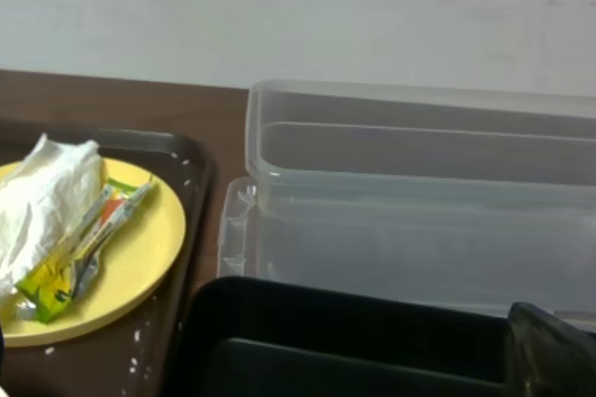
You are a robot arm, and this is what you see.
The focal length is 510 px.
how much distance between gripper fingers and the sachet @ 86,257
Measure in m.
about 0.255 m
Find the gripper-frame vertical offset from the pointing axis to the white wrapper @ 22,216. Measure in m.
0.104 m down
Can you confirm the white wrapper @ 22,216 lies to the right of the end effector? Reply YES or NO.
NO
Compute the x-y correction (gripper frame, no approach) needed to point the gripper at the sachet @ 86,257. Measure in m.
0.103 m left; 0.122 m down
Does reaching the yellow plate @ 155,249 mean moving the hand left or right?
left
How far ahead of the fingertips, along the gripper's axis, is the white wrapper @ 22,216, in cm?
about 21.9 cm
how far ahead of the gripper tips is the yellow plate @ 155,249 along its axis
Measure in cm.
about 22.1 cm
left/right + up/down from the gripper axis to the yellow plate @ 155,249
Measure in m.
0.063 m left; 0.130 m down
